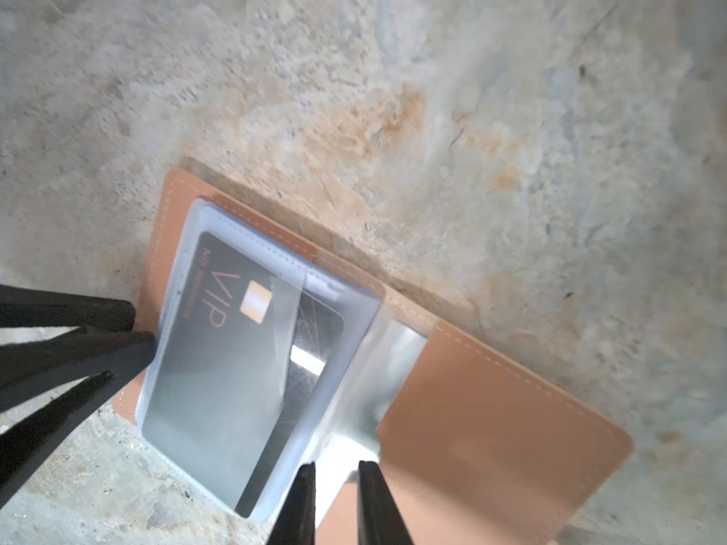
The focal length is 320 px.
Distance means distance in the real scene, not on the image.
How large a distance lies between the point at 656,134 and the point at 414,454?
0.366ft

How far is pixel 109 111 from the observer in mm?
119

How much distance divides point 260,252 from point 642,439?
0.133m

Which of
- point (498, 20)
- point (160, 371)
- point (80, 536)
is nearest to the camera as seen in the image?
point (498, 20)

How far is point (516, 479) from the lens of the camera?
107mm

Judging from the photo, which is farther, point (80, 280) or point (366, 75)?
point (80, 280)

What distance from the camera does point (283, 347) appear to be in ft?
0.372

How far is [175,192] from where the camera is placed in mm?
118

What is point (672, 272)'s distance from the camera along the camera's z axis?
3.72 inches

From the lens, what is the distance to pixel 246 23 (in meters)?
0.106

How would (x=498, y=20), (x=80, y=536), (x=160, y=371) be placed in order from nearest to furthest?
(x=498, y=20), (x=160, y=371), (x=80, y=536)

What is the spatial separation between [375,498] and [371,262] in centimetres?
6.4

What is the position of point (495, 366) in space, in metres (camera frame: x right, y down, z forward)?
(0.041, 0.028, 0.104)

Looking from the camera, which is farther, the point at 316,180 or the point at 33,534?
the point at 33,534

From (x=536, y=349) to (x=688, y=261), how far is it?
43 millimetres

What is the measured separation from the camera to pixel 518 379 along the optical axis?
0.339 ft

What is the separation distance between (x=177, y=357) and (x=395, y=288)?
3.62 inches

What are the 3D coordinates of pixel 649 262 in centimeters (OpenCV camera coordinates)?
(7.8, -0.2, 9.5)

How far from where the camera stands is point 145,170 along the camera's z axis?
11.9 cm

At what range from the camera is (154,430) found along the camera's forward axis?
0.131 m

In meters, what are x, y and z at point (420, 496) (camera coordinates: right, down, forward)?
(0.020, 0.076, 0.113)

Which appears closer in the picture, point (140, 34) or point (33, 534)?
point (140, 34)

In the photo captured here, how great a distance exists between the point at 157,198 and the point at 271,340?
0.068m
